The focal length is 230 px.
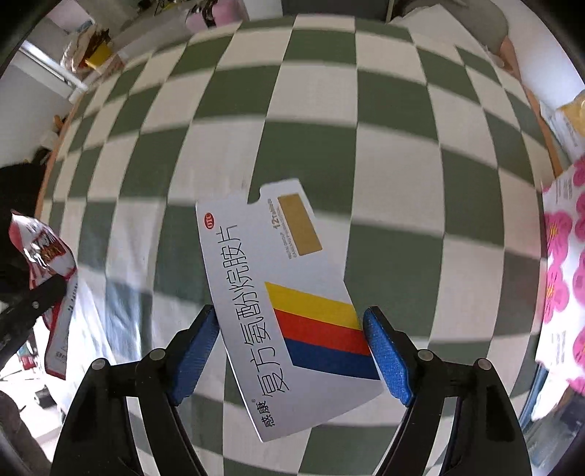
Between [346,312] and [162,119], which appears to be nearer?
[346,312]

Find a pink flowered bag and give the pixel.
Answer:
(563, 264)

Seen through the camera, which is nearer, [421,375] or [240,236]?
[421,375]

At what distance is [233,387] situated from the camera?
0.494ft

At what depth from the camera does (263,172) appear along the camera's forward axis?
16.7 cm

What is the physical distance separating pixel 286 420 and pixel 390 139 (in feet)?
0.68

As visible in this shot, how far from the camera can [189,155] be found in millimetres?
177

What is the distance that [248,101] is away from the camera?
176 mm

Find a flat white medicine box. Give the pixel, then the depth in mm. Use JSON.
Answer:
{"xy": [278, 304], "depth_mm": 110}

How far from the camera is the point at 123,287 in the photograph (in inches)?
6.65

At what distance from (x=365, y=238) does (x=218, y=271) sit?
10.2 centimetres

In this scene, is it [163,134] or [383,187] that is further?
[163,134]

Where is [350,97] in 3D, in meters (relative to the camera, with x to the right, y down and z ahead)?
(0.054, -0.137, 0.166)

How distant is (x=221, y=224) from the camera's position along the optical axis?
0.12m

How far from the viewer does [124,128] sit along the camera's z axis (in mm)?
196

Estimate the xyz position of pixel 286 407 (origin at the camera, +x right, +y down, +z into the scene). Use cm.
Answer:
(-0.2, 7.9, 9.3)

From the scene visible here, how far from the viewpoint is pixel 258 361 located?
0.331ft

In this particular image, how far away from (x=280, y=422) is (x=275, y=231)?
0.336 ft

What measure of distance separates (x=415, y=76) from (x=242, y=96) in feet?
0.60
